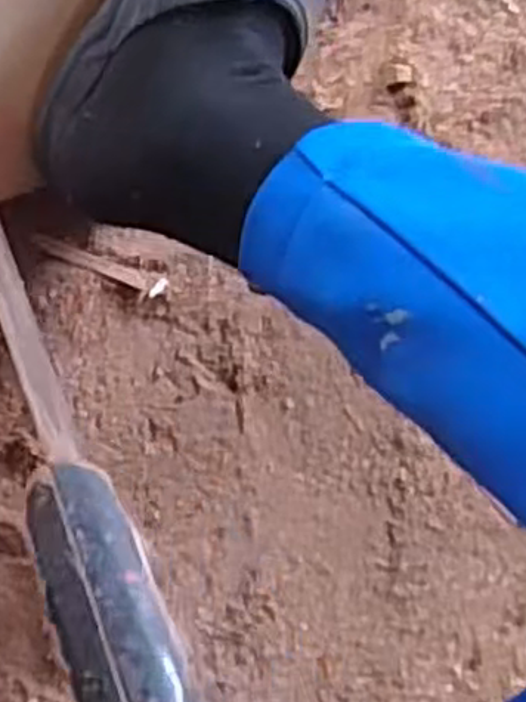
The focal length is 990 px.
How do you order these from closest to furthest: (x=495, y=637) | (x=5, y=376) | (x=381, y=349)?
(x=381, y=349), (x=5, y=376), (x=495, y=637)

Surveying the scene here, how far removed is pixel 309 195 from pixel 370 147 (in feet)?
0.099

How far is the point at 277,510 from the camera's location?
0.565 m

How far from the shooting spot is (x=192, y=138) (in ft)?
1.356

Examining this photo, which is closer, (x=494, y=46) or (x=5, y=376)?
(x=5, y=376)

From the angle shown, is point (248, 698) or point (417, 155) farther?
point (248, 698)

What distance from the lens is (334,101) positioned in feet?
1.912

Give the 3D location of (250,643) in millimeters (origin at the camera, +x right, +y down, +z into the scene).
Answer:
(-8, 158, 558)

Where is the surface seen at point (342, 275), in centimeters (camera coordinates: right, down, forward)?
(2.9, -2.8, 36.7)

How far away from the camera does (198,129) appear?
0.412m

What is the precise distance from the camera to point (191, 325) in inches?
21.79

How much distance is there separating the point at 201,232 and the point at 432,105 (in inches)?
9.23

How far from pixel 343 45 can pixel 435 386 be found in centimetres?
30.9

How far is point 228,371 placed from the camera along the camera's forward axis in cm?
55.7

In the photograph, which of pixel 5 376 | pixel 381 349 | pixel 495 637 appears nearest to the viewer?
pixel 381 349

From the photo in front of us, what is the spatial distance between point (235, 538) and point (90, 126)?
0.791 feet

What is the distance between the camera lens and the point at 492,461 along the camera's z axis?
0.337m

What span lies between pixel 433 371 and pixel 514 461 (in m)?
0.040

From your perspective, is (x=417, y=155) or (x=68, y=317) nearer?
(x=417, y=155)

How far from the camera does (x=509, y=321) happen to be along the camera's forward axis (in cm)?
31.8

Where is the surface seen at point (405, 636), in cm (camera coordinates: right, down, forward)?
(7.8, 15.8, 58.1)

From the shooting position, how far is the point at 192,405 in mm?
553

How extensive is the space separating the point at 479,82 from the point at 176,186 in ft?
0.868
